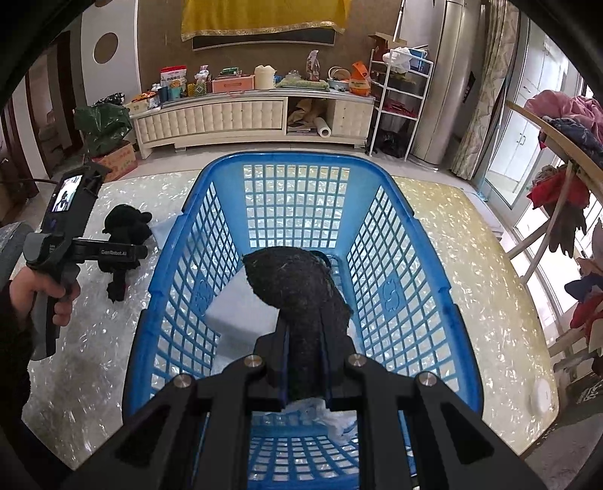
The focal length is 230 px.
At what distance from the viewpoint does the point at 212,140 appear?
4.410 feet

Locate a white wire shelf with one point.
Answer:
(400,87)

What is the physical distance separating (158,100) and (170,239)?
5.435ft

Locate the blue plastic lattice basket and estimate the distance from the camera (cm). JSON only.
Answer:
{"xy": [392, 241], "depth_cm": 18.6}

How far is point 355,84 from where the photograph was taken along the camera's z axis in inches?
44.99

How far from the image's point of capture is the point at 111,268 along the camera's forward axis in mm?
224

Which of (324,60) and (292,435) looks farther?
(324,60)

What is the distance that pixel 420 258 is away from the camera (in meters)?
0.15

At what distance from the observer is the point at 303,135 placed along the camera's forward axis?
4.638 feet

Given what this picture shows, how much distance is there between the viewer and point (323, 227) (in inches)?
10.72

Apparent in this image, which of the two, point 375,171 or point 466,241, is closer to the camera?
point 375,171

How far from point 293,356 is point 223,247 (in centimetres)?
15.5

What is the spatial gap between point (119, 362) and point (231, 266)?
0.18m

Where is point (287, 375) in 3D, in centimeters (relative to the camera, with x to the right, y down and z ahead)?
(-0.5, 4.2, 7.5)

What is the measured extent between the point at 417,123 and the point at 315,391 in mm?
1765

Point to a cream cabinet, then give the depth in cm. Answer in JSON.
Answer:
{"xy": [226, 113], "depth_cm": 122.4}

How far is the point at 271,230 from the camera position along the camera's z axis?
26.7 centimetres

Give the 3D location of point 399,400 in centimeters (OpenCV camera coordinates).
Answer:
(3.3, 4.9, 6.3)

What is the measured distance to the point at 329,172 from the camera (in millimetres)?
222

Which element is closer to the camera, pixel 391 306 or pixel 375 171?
pixel 391 306
